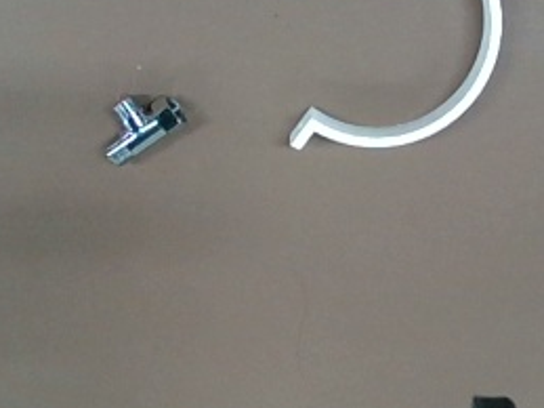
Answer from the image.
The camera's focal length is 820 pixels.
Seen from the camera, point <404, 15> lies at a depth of 53.3 cm.
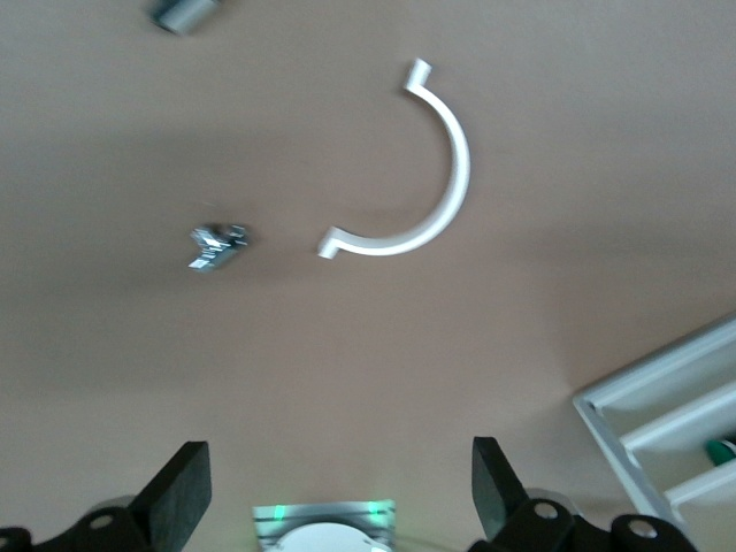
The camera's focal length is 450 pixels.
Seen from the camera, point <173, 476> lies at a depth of 12.5 cm.
